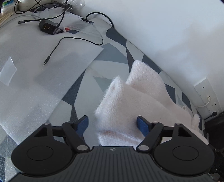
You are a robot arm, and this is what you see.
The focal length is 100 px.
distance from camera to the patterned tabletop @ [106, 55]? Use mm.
286
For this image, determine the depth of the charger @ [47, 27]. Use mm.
226
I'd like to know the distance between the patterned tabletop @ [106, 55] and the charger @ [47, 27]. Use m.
0.212
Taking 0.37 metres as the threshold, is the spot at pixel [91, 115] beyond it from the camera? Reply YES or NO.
NO
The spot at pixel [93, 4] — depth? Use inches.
12.8
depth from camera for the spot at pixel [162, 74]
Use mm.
397
